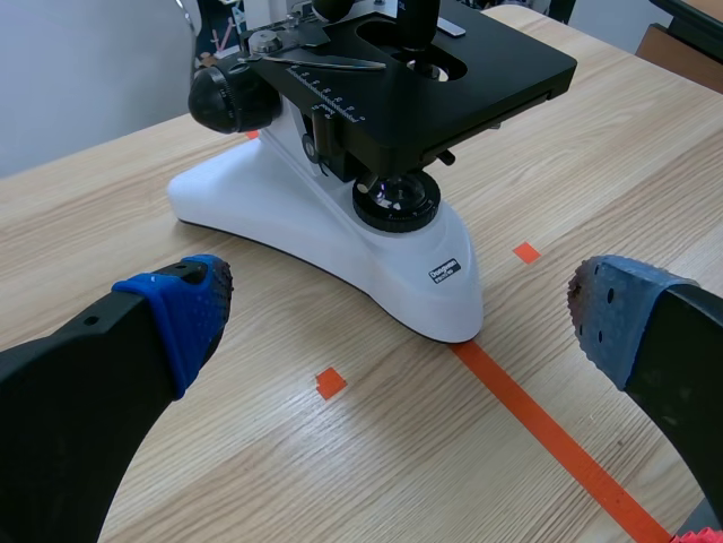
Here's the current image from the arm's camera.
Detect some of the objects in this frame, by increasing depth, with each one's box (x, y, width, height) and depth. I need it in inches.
white and black microscope: [168, 0, 408, 343], 8.4 in
orange tape strip: [451, 342, 220, 201], 10.7 in
orange tape strip: [316, 368, 31, 32], 12.8 in
orange tape square: [513, 242, 28, 23], 16.0 in

